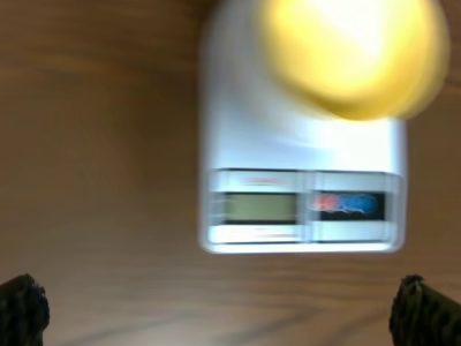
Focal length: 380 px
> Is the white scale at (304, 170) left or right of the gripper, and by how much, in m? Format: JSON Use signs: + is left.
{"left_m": -0.061}
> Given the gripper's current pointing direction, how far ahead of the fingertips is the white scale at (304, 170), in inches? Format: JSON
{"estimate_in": 7.2}
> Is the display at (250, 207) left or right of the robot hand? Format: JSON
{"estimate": "right"}
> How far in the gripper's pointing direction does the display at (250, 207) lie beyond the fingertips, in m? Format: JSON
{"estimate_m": 0.164}
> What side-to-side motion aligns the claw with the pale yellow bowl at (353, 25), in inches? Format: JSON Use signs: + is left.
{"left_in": -3.6}
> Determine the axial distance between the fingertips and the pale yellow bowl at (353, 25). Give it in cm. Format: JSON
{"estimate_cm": 21.5}
